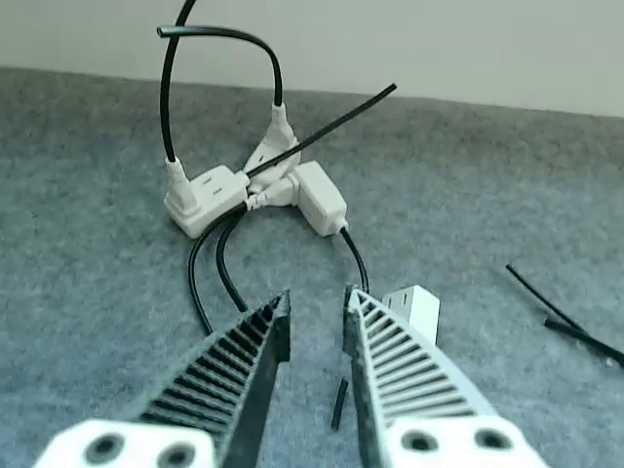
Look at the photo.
What's farther from the viewpoint: point (481,165) or the lone white outlet socket at (413,305)? Reply in plain English.
Of point (481,165) and the lone white outlet socket at (413,305), the more remote from the camera is point (481,165).
is point (188,251) further away than 700 mm from cam
Answer yes or no.
No
Distance to point (49,222) exceeds distance to point (204,397) by how much? Reply in plain English.
Subtracting the depth of point (204,397) from that of point (49,222) gives 208 mm.
Which is closer to where the photo was taken from, point (313,409) or point (301,78)? Reply in plain English.
Between point (313,409) and point (301,78), the one closer to the camera is point (313,409).
Guess how far point (251,253) is from the lens. Reply in plain English.
Looking through the camera, point (251,253) is about 290 mm away.
